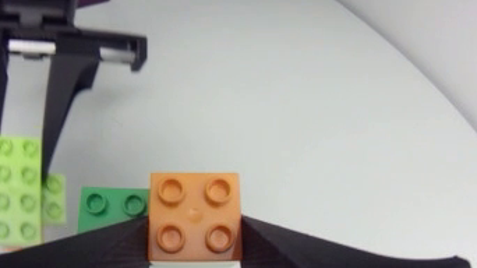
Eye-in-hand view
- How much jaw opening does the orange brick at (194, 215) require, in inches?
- Just about 1.3 in.
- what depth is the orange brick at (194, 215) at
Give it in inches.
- 4.3 in.
